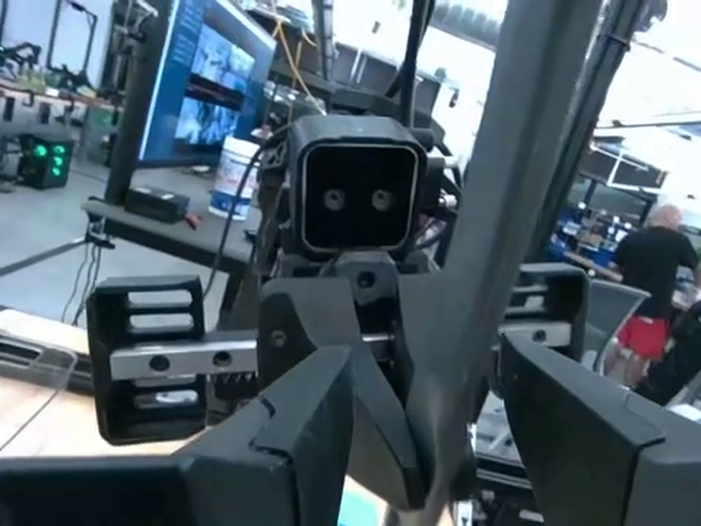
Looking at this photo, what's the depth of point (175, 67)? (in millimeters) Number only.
1047

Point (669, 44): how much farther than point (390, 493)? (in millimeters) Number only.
3544

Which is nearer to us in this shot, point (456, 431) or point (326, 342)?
point (456, 431)

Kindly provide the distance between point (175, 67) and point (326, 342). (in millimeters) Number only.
1074

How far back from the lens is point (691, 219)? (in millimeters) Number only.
4449

